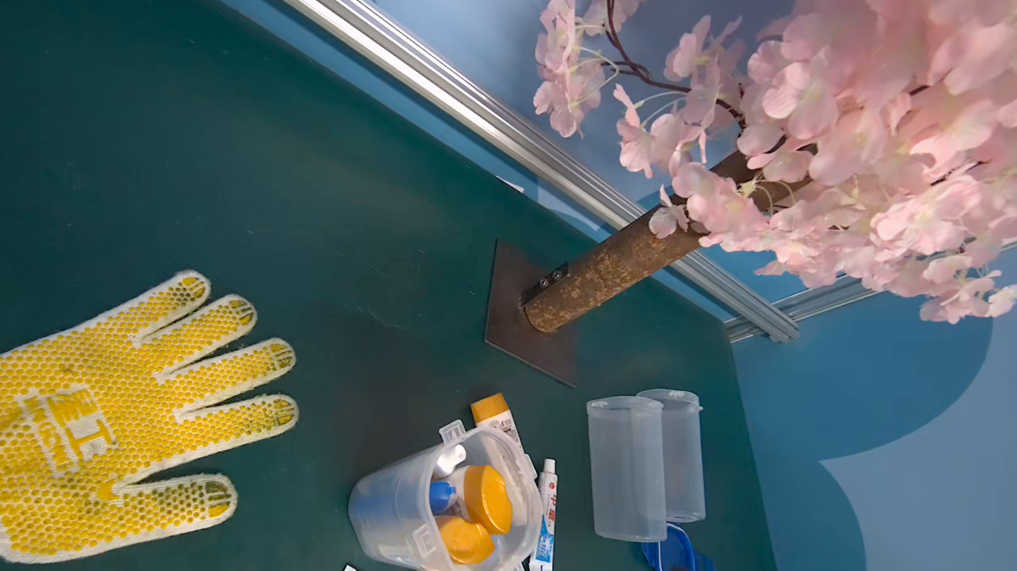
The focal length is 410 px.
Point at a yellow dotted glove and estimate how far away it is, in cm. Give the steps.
Position in the image: (16, 472)
Opposite edges: (28, 344), (120, 546)
Span in pixels = √((120 - 28)² + (546 - 344)²) = 222 px
Real span ≈ 12.6 cm
Depth = focal length · real span / span in pixels = 410 · 12.6 / 222 = 23.3 cm
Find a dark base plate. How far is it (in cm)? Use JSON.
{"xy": [544, 351], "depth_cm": 48.5}
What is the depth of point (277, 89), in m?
0.394
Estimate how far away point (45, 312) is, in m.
0.254
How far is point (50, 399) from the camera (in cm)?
23.9
